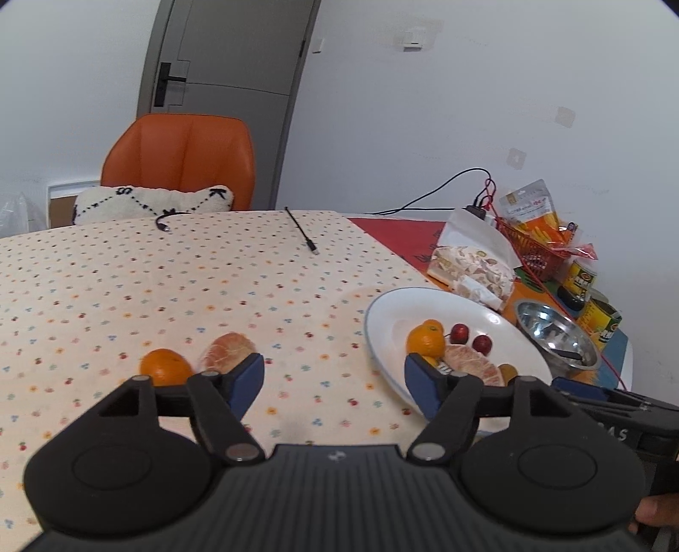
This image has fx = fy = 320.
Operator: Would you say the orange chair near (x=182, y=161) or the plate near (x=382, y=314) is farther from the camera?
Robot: orange chair
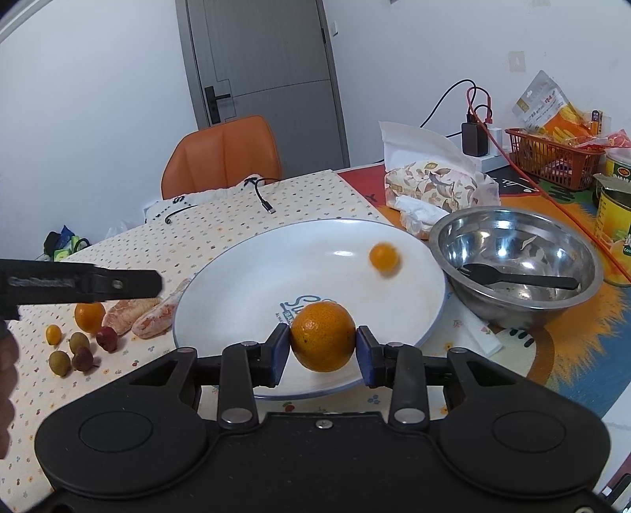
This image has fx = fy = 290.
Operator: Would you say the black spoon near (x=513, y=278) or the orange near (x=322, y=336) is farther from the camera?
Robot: black spoon
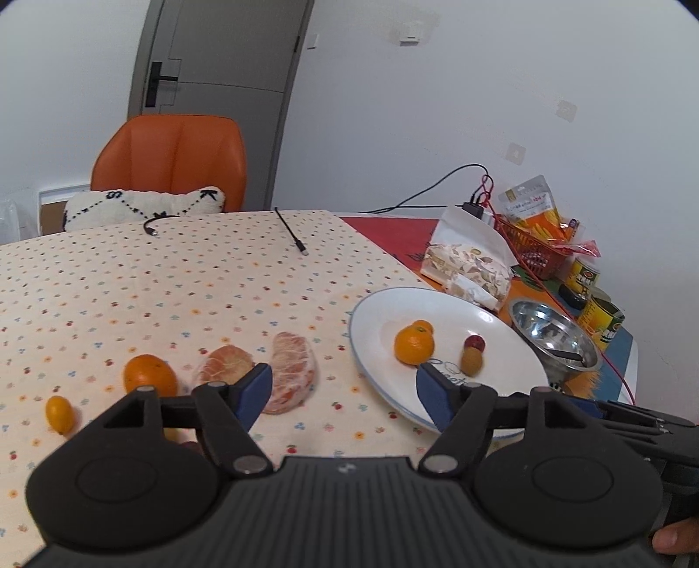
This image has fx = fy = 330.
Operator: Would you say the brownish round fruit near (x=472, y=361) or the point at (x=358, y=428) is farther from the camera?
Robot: brownish round fruit near (x=472, y=361)
